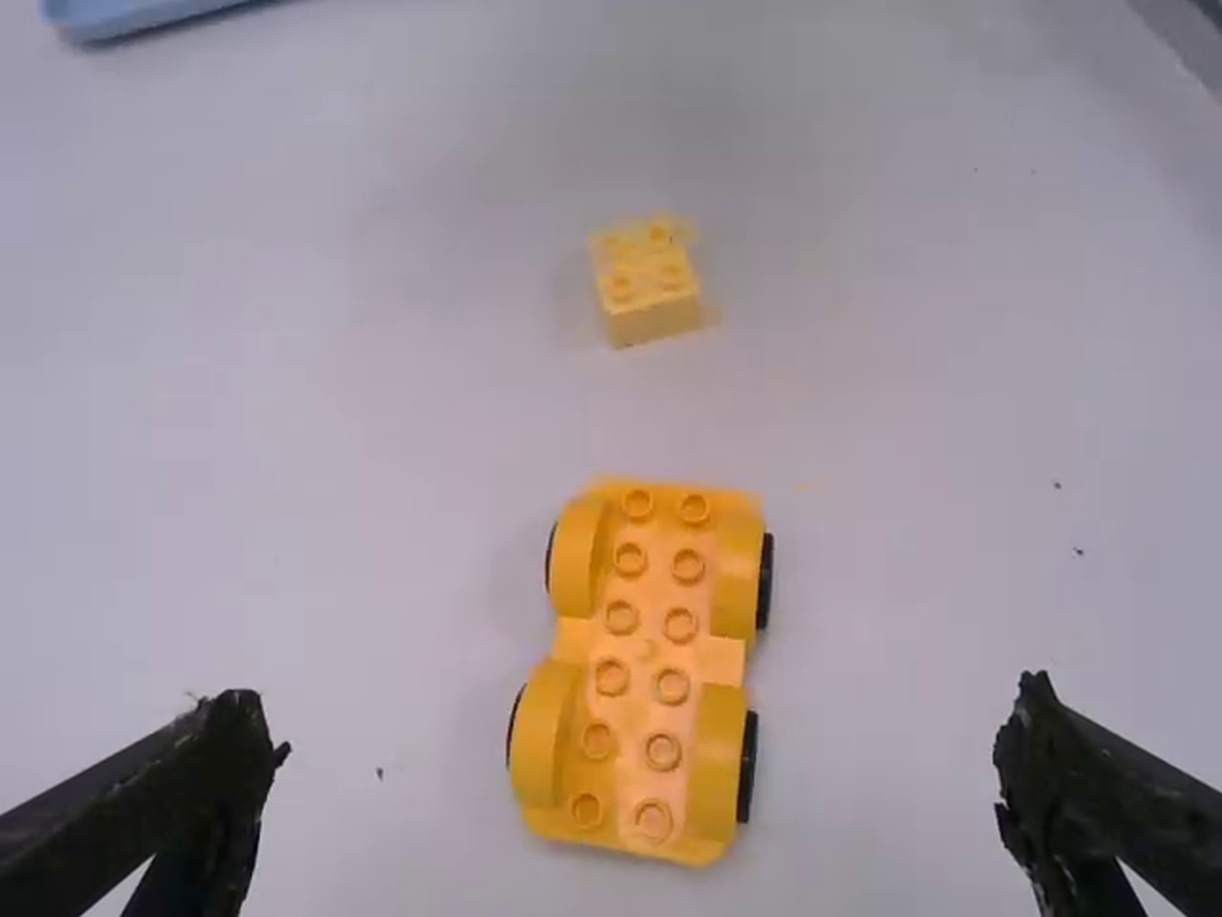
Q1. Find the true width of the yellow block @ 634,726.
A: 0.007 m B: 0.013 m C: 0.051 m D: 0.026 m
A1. C

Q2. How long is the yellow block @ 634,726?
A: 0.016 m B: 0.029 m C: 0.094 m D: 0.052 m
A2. C

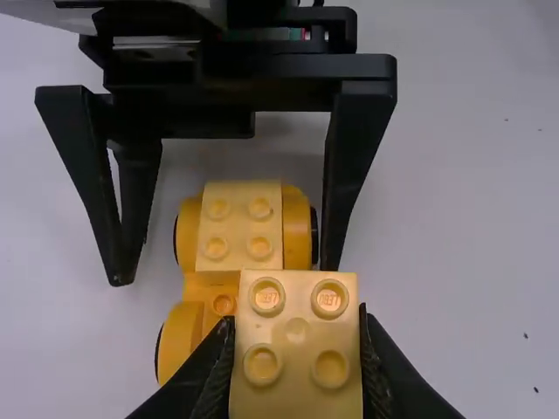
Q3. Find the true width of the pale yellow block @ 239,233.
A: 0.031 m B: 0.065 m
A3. A

